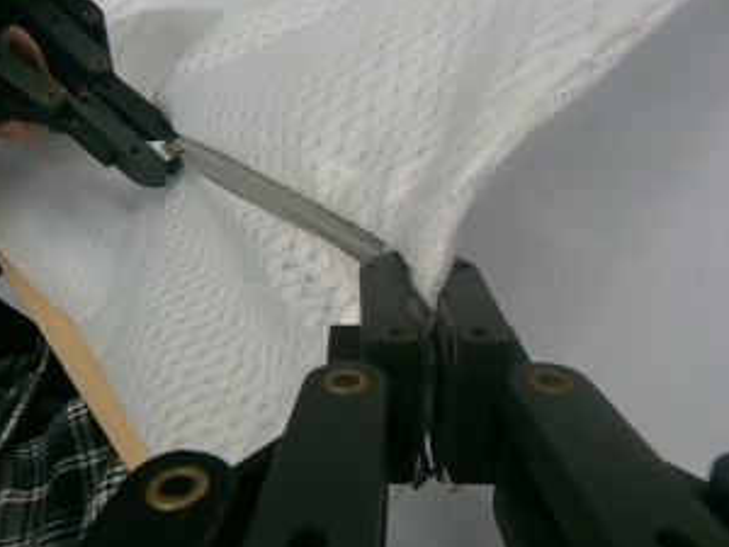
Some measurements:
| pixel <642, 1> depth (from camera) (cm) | 9 |
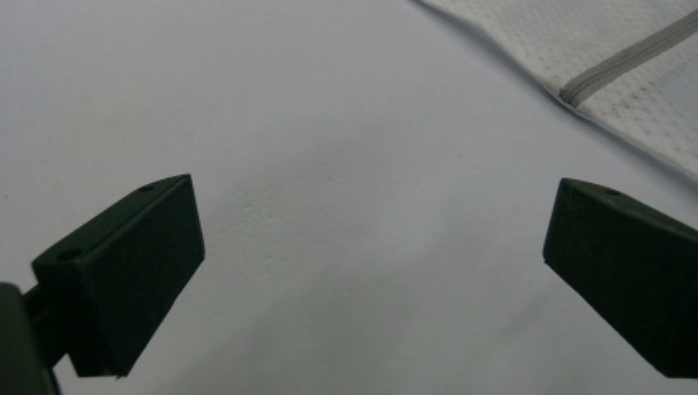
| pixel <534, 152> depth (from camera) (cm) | 17 |
